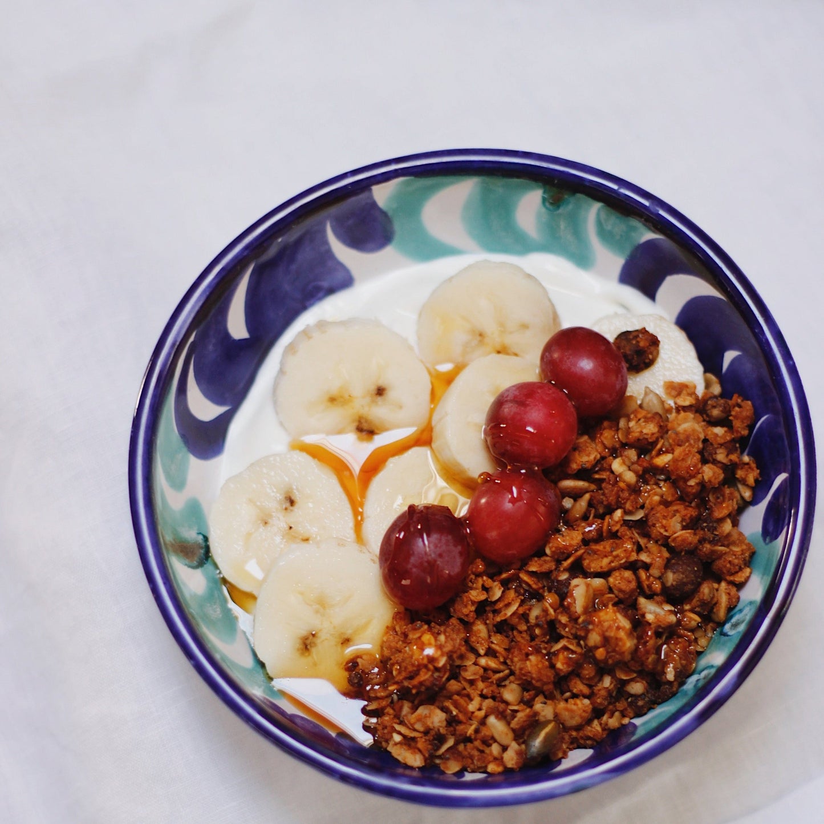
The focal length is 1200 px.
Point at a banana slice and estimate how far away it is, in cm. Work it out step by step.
Position in the image: (350, 381)
Endpoints: (274, 383), (429, 381)
Size in the image = √((429 - 274)² + (383 - 381)²) = 155 px
Actual size ≈ 3.5 cm
Depth = focal length · actual size / size in the image = 1200 · 3.5 / 155 = 27.1 cm
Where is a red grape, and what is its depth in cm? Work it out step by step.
Position in the image: (424, 557)
Endpoints: (412, 609), (436, 505)
Size in the image = √((436 - 412)² + (609 - 505)²) = 107 px
Actual size ≈ 2.1 cm
Depth = focal length · actual size / size in the image = 1200 · 2.1 / 107 = 23.6 cm
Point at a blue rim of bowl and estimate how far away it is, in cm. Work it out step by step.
Position in the image: (613, 198)
Endpoints: (129, 455), (811, 465)
Size in the image = √((811 - 129)² + (465 - 455)²) = 682 px
Actual size ≈ 14.0 cm
Depth = focal length · actual size / size in the image = 1200 · 14.0 / 682 = 24.6 cm
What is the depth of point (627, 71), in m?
0.303
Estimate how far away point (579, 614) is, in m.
0.238
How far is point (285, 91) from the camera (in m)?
0.304
